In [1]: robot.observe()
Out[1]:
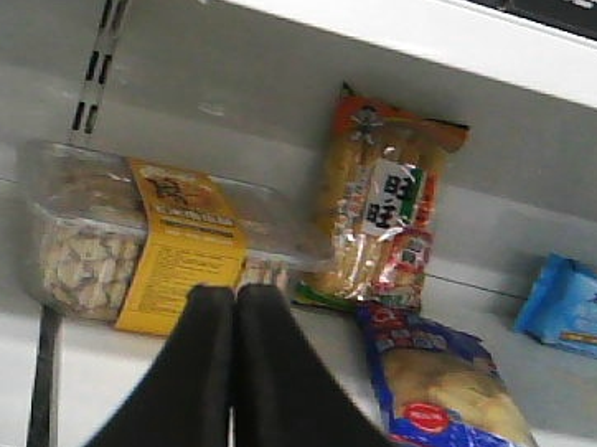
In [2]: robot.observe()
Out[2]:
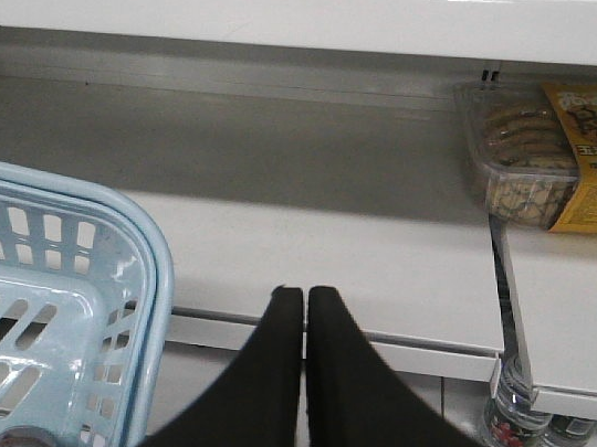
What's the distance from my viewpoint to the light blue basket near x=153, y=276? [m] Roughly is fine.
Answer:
0.26 m
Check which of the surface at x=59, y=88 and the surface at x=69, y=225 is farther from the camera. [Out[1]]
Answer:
the surface at x=59, y=88
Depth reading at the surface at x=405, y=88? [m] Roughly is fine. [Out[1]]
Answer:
0.78 m
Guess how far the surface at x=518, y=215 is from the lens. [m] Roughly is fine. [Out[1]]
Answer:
0.86 m
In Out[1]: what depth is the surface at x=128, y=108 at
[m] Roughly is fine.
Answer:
0.72 m
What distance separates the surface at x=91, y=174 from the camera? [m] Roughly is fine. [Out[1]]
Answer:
0.62 m
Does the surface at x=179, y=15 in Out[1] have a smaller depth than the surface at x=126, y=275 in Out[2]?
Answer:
no
